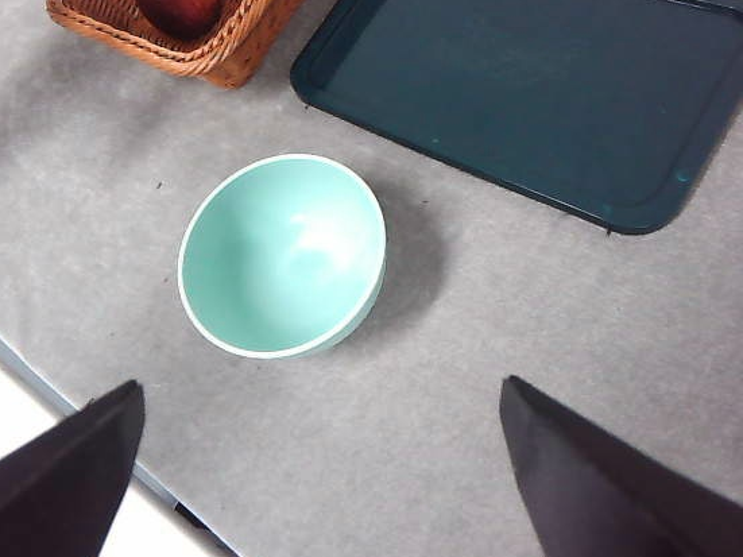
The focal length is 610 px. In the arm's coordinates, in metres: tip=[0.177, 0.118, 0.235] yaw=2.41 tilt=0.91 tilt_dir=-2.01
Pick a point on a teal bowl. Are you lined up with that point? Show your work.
Teal bowl: pixel (282, 255)
Spot straight below the gripper: (468, 502)
Gap right in the picture ≈ -0.098 m
Gap up in the picture ≈ 0.147 m
Picture right, in the arm's axes = (cos(yaw), sin(yaw)) = (cos(2.41), sin(2.41)) = (-0.744, 0.668)
Picture up, in the arm's axes = (-sin(yaw), cos(yaw)) = (-0.668, -0.744)
Move = gap right * picture right + gap up * picture up = -0.098 * (-0.744, 0.668) + 0.147 * (-0.668, -0.744) = (-0.025, -0.175) m
Goal = tip + move = (0.177, 0.118) + (-0.025, -0.175) = (0.152, -0.057) m
Distance to move = sqrt((-0.025)^2 + (-0.175)^2) = 0.177 m
Lined up (within 0.02 m)? 0.177 >= 0.02, so no
